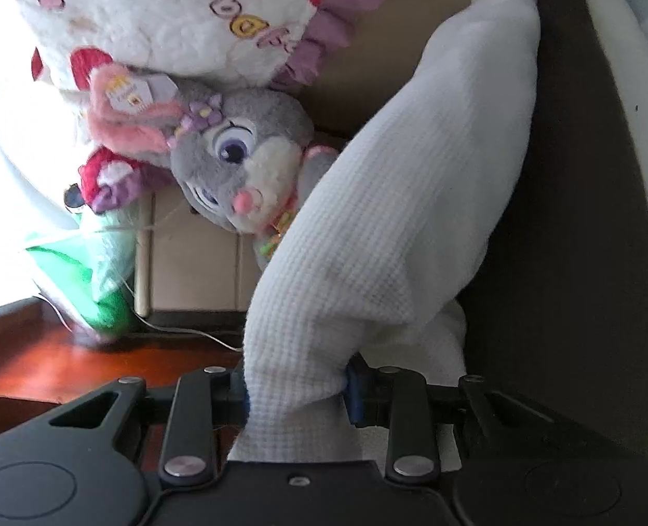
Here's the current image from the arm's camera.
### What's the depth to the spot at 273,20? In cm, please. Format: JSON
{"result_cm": 32.7}

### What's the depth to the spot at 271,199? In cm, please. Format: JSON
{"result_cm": 45.5}

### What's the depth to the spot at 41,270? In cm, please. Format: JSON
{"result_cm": 50.1}

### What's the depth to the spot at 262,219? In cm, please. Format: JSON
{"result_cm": 46.6}

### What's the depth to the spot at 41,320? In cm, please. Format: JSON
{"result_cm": 59.8}

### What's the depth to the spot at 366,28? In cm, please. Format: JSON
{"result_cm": 33.9}

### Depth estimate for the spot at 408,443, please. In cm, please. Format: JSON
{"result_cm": 6.2}

